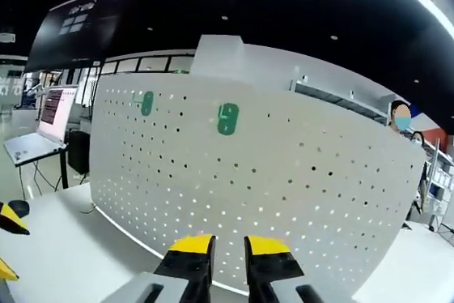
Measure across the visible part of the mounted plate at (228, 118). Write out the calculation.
Real span ≈ 4.5 cm
Edge pixels: (224, 135), (230, 103)
Span in the image = √((230 − 224)² + (135 − 103)²) = 33 px
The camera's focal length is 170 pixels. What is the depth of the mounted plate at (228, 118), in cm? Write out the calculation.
Depth = focal length × real span ÷ span in the image = 170 × 4.5 ÷ 33 = 23.2 cm
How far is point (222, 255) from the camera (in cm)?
26.2
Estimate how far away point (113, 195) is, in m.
0.336
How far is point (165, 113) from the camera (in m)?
0.263
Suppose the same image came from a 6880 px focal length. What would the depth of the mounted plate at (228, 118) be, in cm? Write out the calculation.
Depth = focal length × real span ÷ span in the image = 6880 × 4.5 ÷ 33 = 938.2 cm
